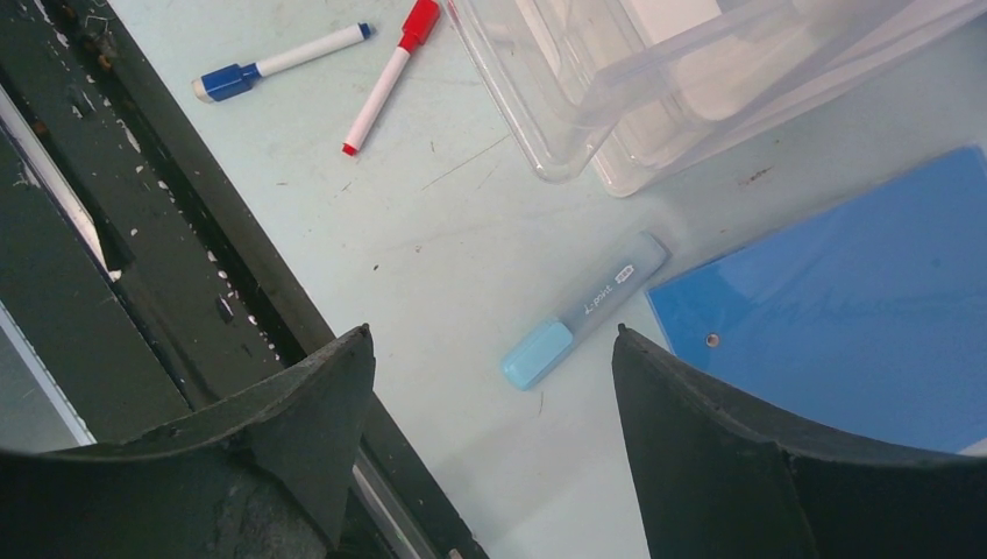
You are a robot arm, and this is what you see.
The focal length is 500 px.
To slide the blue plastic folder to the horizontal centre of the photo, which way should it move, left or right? left
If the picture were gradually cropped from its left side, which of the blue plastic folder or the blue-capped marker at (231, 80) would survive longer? the blue plastic folder
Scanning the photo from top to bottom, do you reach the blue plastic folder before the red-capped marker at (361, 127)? no
